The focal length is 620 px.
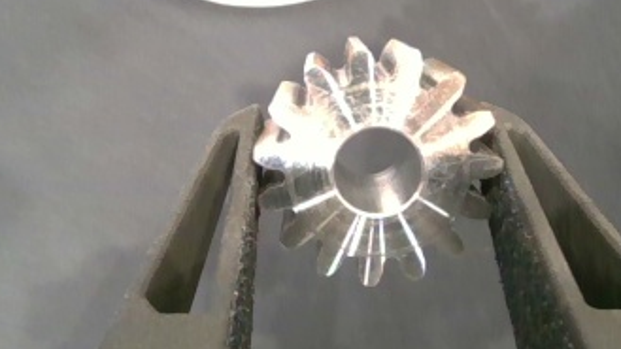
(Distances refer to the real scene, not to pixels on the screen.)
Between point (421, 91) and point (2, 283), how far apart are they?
198 mm

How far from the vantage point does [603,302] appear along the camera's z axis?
0.086 m

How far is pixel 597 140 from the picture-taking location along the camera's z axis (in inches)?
8.07

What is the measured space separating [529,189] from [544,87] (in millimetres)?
121

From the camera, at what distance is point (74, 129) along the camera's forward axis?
221 mm

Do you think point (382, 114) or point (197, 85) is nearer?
point (382, 114)

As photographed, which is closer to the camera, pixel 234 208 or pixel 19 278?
pixel 234 208

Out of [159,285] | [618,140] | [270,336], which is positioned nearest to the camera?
[159,285]

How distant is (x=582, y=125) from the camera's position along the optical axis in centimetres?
20.5

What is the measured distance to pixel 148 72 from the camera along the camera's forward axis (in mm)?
216

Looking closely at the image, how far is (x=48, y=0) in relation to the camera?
0.215 meters

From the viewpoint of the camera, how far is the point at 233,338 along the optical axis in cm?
7.6

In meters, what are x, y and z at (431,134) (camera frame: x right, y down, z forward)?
(0.019, -0.006, 0.099)

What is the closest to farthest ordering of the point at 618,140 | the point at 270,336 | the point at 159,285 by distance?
the point at 159,285 < the point at 618,140 < the point at 270,336

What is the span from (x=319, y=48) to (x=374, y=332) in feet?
0.338

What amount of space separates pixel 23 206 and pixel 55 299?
0.121 ft

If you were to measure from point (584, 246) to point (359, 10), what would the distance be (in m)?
0.135

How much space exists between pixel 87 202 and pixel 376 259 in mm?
152

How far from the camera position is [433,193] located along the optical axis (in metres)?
0.101

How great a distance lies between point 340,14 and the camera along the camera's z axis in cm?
20.7

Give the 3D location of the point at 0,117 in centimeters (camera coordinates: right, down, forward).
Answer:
(-11.3, -2.1, 22.3)

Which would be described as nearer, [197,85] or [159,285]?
[159,285]

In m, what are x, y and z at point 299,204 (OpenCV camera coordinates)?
(-0.002, 0.005, 0.102)
